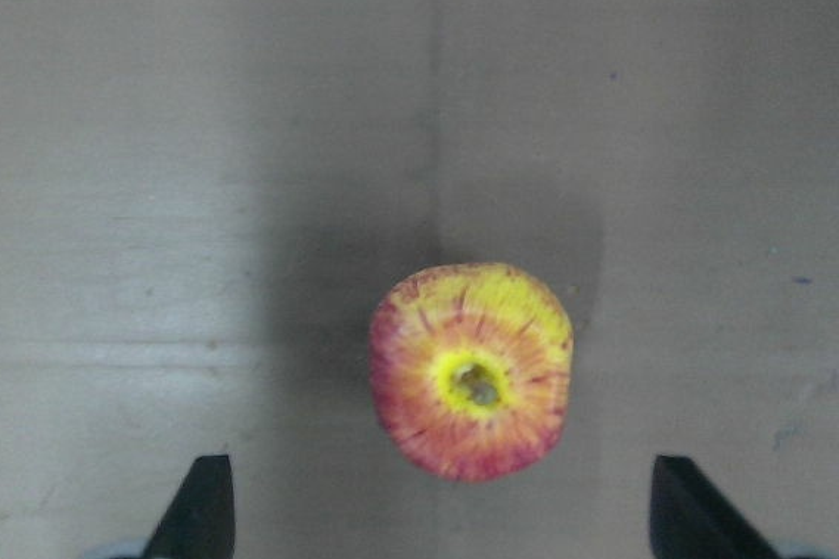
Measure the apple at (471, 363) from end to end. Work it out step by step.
True size ≈ 6.4 cm
Edges: (471, 264), (471, 481)
Size in the image = 481 - 264 = 217 px
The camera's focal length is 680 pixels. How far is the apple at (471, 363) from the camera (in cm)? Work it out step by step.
Distance from the camera = focal length × true size / size in the image = 680 × 6.4 / 217 = 20.1 cm
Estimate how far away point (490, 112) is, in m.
0.245
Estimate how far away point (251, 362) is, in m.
0.265
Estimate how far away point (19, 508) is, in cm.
28.1
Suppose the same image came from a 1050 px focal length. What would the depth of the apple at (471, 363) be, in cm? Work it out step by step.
Distance from the camera = focal length × true size / size in the image = 1050 × 6.4 / 217 = 31.0 cm
